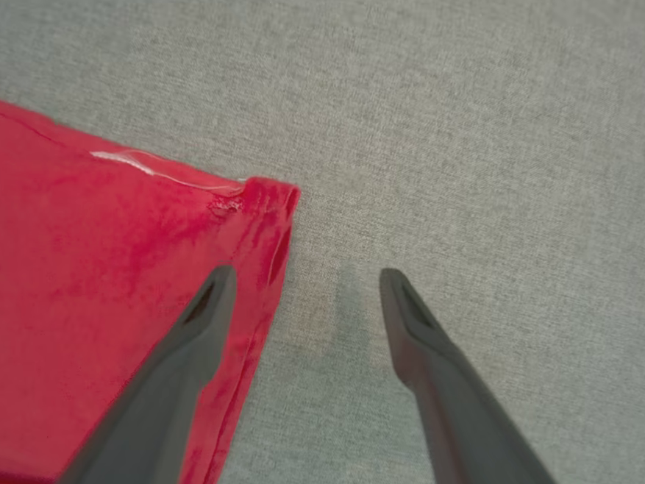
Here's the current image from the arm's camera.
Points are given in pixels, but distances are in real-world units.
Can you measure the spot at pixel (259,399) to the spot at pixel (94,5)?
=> Just about 18.9 cm.
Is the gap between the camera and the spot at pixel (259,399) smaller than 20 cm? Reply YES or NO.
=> YES
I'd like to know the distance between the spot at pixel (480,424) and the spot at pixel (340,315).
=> About 10.1 cm apart.
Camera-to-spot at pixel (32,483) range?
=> The camera is 14.2 cm from the spot at pixel (32,483).
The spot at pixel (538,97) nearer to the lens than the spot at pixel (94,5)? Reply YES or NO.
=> NO
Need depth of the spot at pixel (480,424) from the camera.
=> It's 6.3 cm away.
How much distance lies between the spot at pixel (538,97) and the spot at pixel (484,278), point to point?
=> 9.1 cm
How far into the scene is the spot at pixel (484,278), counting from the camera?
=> 17.2 cm or so.
